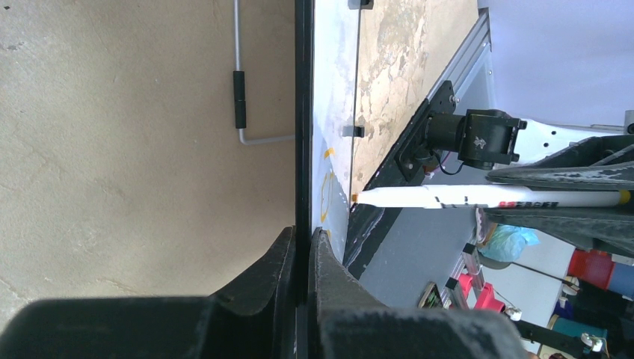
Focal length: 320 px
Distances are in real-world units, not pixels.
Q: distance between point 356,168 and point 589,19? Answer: 51.6 cm.
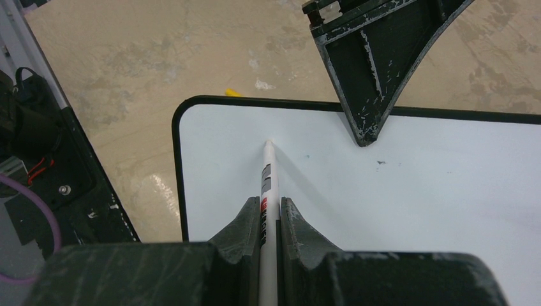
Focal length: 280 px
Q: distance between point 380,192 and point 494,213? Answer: 8.2 cm.
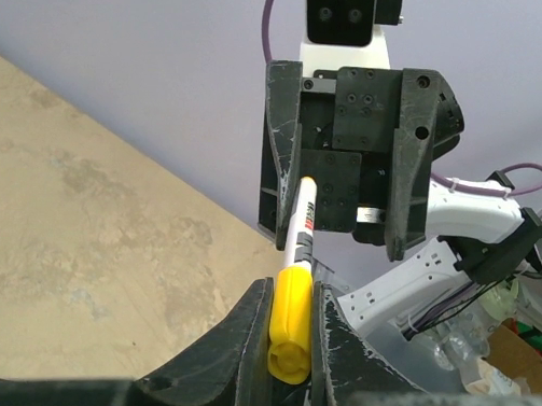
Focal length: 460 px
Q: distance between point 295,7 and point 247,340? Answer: 74.0 cm.
